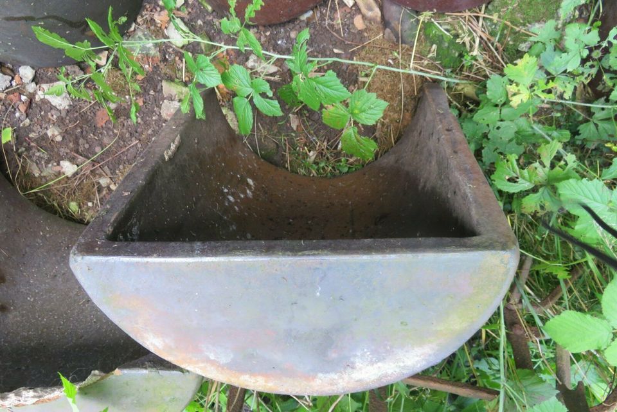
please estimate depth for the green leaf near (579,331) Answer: about 59.5cm
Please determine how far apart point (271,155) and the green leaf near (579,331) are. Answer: about 46.1cm
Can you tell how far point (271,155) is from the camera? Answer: about 84.4cm
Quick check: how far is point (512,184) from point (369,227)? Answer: about 17.6cm
